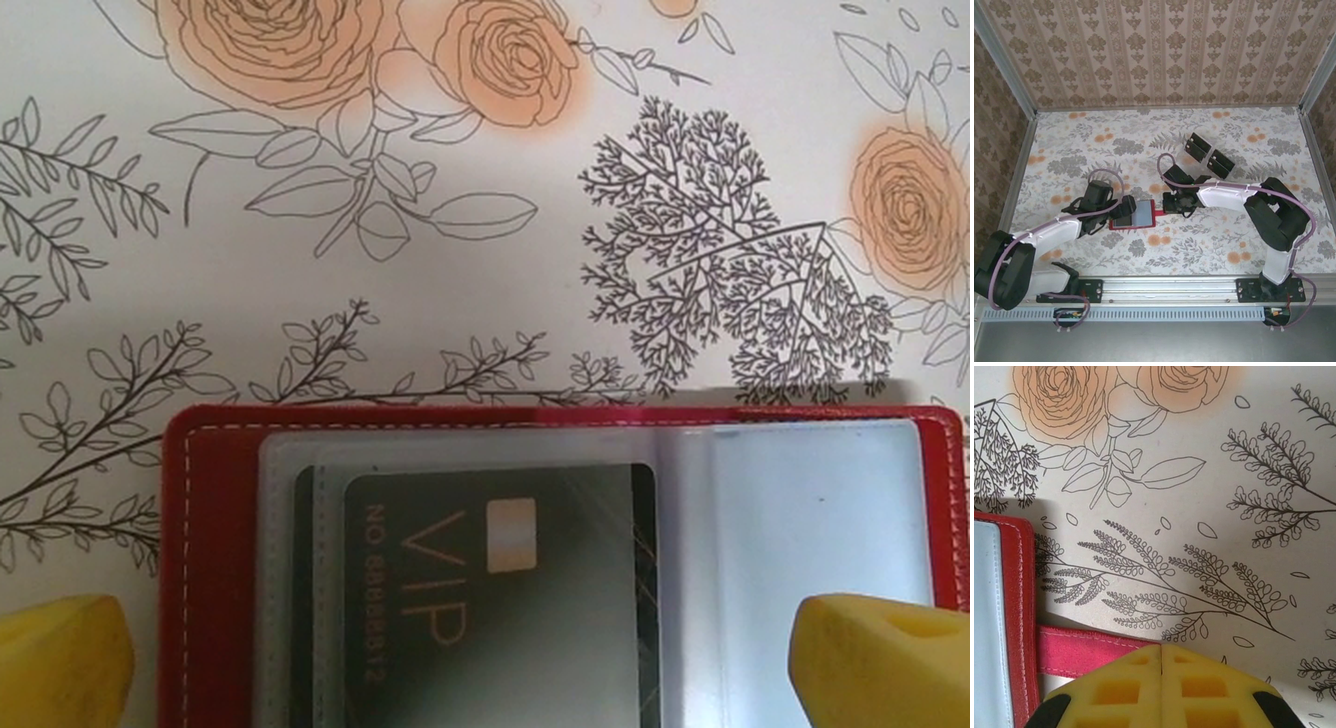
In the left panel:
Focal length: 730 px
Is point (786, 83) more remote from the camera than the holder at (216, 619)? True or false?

true

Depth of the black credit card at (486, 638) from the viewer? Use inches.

3.9 in

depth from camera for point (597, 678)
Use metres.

0.106 m

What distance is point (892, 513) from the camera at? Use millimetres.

143 mm

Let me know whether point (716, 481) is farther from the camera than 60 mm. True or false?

true

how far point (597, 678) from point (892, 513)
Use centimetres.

7.5 cm

